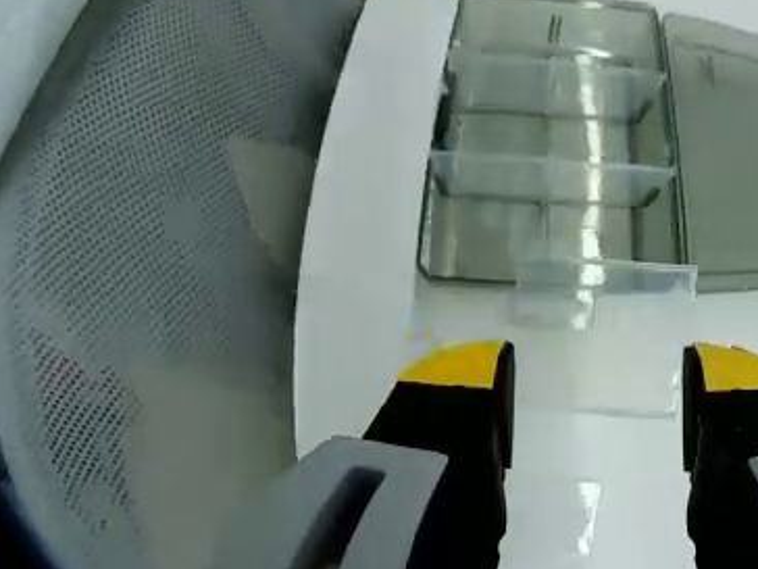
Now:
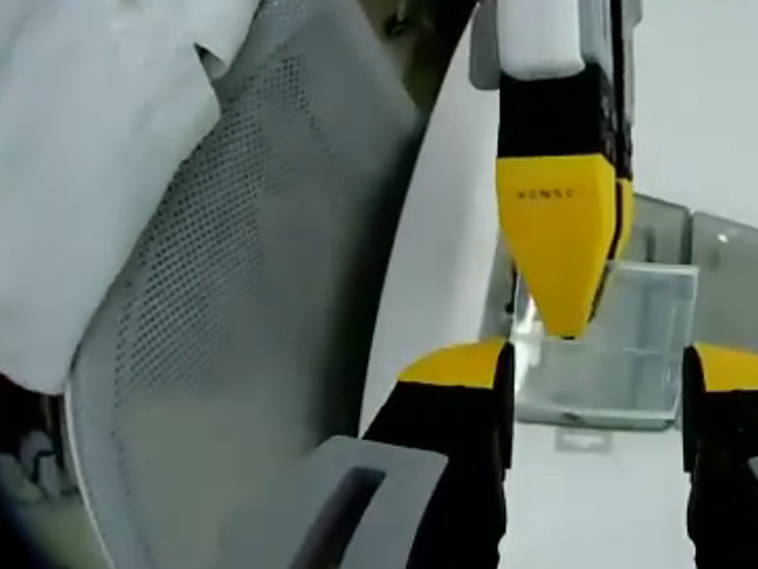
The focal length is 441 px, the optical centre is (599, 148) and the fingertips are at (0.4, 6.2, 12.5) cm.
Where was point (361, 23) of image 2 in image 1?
out of view
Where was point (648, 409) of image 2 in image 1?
[651, 261]
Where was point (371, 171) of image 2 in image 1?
[312, 68]
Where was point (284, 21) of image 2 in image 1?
out of view
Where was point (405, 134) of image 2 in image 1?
[346, 21]
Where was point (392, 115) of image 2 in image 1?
[332, 2]
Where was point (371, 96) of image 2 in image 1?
out of view
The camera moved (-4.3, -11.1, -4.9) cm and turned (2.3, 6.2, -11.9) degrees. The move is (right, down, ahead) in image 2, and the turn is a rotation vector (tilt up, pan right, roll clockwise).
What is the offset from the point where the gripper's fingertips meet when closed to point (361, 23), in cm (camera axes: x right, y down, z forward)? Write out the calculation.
Match in image 1: out of view, so can't triangulate
Estimated depth ≈ 22.0 cm
Right of the camera ≈ -13.7 cm
Down from the camera ≈ -7.2 cm
From the fingertips = (right, down, depth) − fingertips = (-13.7, -7.2, 22.0) − (0.4, 6.2, 12.5) = (-14.1, -13.4, 9.5) cm
Is that point where the fingertips would close? no
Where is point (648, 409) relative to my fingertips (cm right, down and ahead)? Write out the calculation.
Match in image 1: (651, 261)
Lens distortion: too large to triangulate
Estimated depth ≈ 26.2 cm
Right of the camera ≈ 3.4 cm
Down from the camera ≈ 17.8 cm
From the fingertips = (right, down, depth) − fingertips = (3.4, 17.8, 26.2) − (0.4, 6.2, 12.5) = (3.0, 11.6, 13.7) cm
Is that point where the fingertips would close? no
